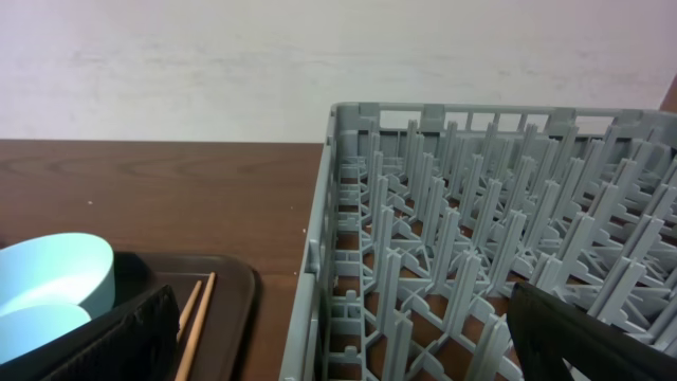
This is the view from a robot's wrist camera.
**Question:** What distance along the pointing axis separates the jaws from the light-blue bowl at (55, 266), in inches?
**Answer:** ~7.0 inches.

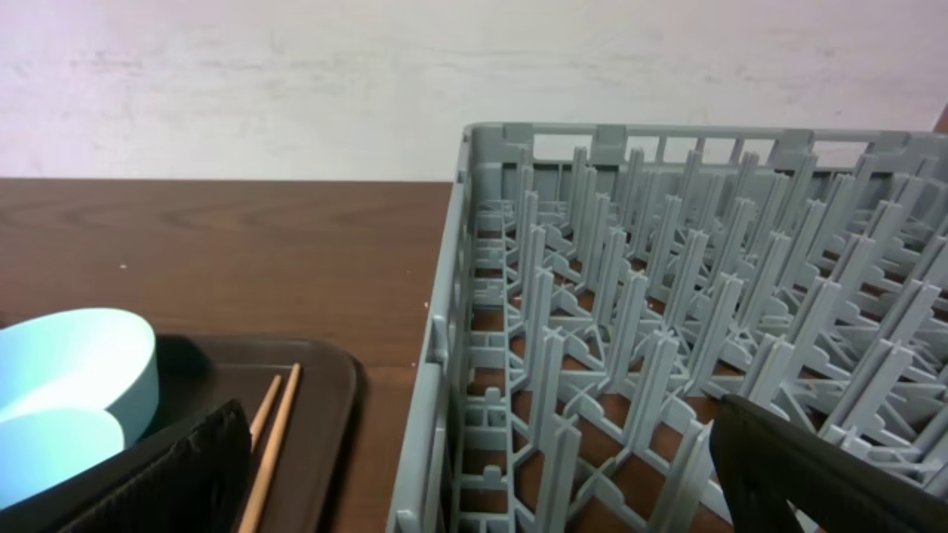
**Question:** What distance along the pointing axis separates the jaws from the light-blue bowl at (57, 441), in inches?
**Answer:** ~2.9 inches.

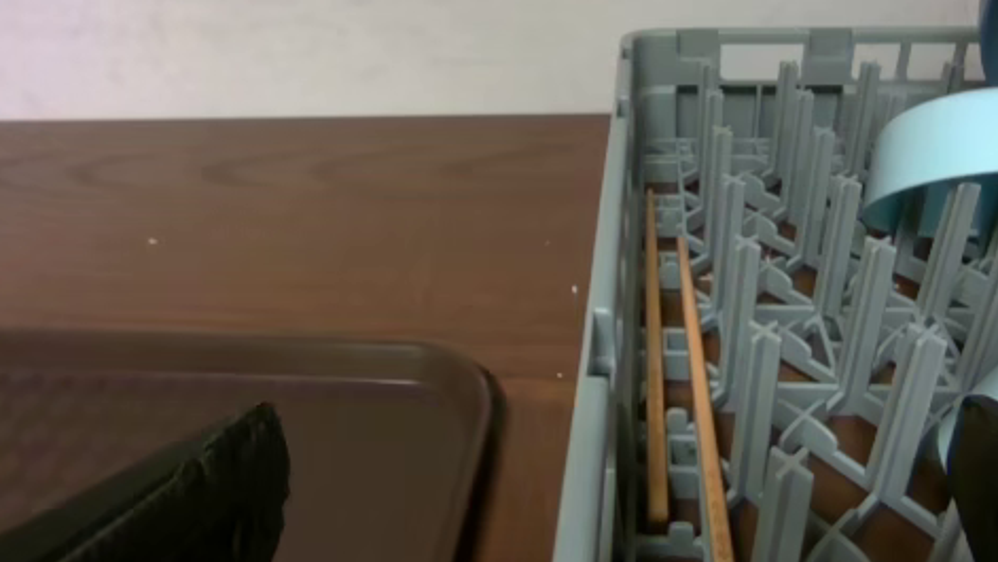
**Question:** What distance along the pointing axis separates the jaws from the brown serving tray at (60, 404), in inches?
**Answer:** ~7.3 inches.

